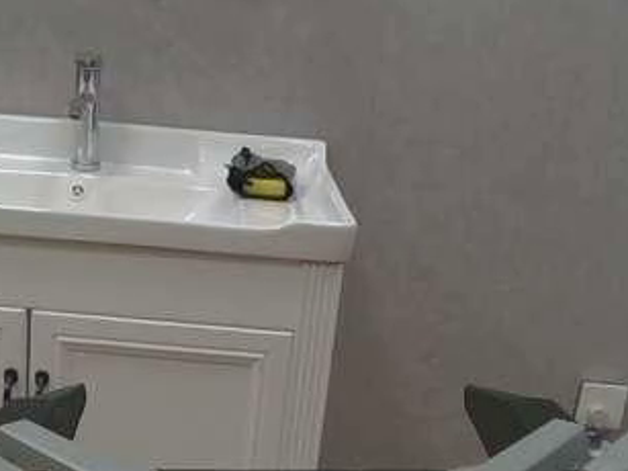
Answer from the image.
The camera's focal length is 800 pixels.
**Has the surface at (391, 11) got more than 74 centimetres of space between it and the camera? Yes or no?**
yes

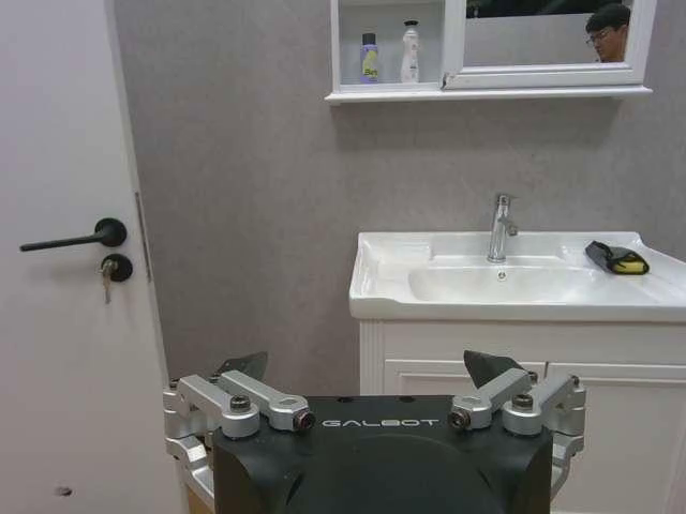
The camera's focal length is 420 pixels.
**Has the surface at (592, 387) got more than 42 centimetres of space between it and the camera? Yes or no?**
no

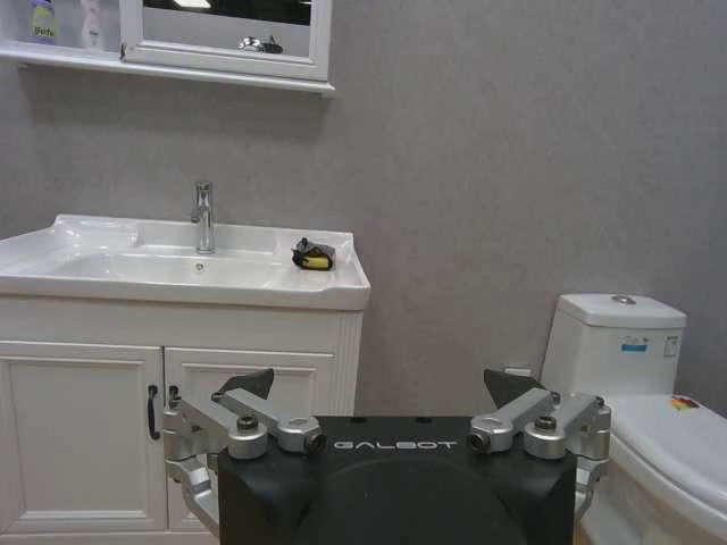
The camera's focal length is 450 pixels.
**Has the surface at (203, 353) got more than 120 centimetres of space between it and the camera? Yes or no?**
no

